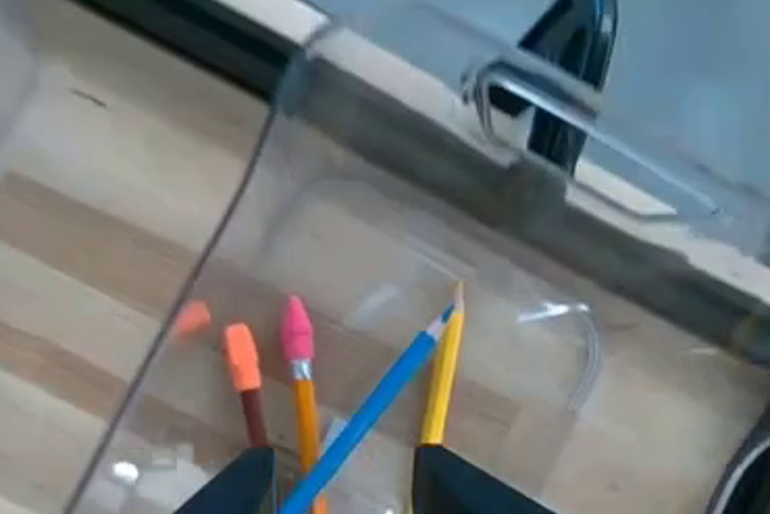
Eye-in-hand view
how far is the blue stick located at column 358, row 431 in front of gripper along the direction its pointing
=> Still 14.5 cm.
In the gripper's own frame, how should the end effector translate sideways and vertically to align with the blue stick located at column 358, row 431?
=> It's 1.6 cm right and 6.5 cm down.
